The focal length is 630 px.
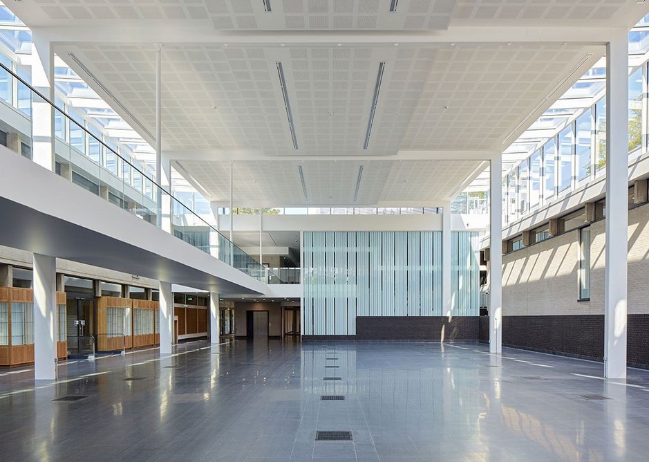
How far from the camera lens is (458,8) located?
11.6m

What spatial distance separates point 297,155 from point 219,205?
1071 centimetres

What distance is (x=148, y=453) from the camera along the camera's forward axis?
20.3 ft

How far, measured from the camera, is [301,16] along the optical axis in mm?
11234

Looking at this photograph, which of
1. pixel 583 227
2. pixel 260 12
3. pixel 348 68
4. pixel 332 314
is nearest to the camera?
pixel 260 12

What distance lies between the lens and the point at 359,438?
6.82 metres

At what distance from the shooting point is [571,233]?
20375 millimetres

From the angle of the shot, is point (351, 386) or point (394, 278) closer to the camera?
point (351, 386)

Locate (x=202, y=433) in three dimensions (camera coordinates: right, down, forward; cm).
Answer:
(-138, 229, 716)

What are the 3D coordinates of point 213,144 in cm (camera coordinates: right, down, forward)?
(-353, -277, 2012)

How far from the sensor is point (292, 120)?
1739 cm

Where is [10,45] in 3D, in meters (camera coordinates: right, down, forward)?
(-7.41, -4.36, 14.88)

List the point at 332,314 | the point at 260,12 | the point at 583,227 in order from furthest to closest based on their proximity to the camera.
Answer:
the point at 332,314
the point at 583,227
the point at 260,12

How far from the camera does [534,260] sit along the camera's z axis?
24.3 metres

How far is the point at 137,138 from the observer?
2270 cm

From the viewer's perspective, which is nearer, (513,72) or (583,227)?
(513,72)

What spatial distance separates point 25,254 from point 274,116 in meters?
7.65

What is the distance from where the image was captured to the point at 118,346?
23.6m

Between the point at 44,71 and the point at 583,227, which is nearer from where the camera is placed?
the point at 44,71

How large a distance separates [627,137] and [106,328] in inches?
724

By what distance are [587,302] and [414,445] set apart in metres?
14.2

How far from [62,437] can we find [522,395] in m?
6.99

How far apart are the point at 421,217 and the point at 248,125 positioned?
17.3m
